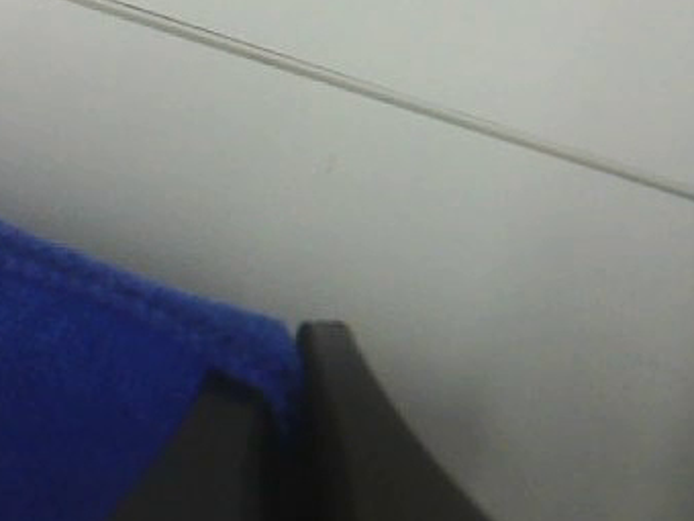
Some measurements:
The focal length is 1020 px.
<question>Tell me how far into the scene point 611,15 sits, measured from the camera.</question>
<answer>0.208 metres</answer>
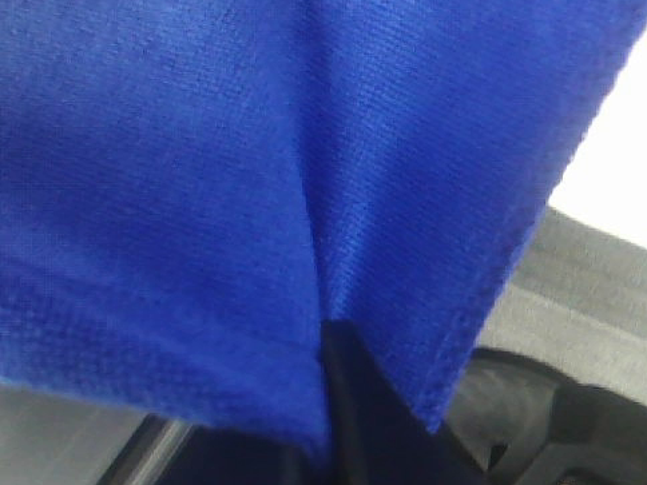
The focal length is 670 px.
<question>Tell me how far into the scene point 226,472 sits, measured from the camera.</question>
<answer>0.074 metres</answer>
